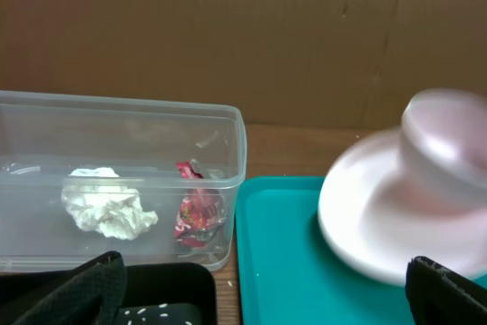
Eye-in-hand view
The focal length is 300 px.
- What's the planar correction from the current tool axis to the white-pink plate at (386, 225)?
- The gripper should go 126 mm right and 123 mm down.
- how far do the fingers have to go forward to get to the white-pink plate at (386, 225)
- 180 mm more.
